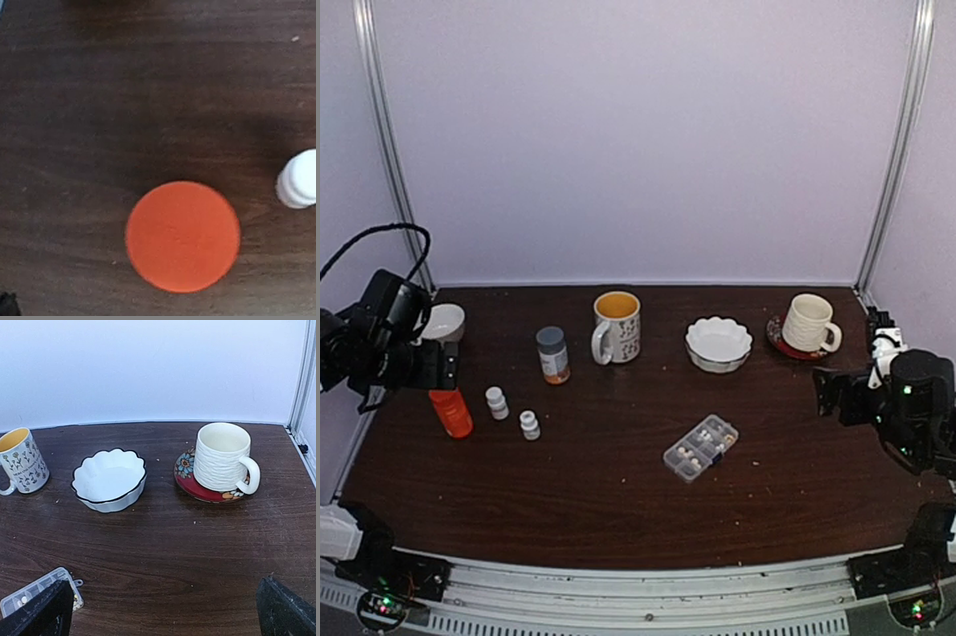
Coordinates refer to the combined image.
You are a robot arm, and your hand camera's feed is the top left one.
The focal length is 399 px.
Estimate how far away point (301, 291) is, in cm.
25.6
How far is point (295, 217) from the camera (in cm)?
27.3
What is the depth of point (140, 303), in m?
0.265
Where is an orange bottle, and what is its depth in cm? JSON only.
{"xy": [182, 237], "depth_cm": 17.6}
